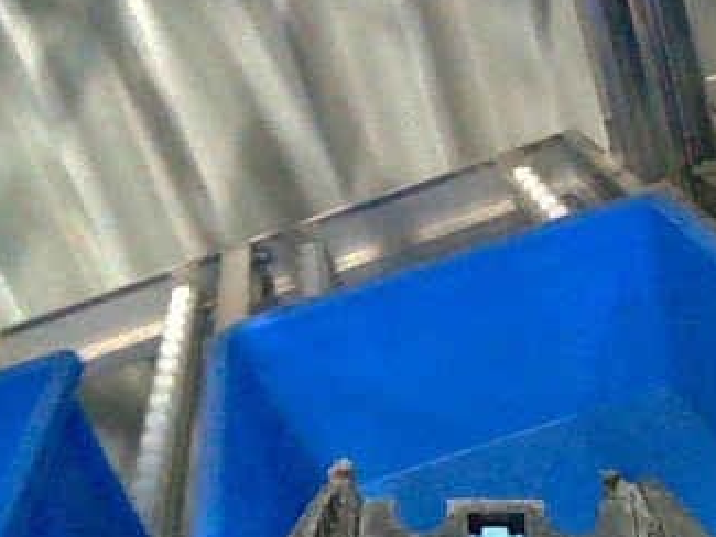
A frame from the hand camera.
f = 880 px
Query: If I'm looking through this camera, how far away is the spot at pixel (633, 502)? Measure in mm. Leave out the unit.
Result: 89
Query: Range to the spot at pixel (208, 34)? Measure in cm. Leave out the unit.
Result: 111.1
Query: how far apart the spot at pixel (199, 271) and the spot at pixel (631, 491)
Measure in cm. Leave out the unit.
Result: 110.3
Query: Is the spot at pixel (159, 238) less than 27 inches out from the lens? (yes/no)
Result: no
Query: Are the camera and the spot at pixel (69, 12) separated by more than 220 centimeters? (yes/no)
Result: no
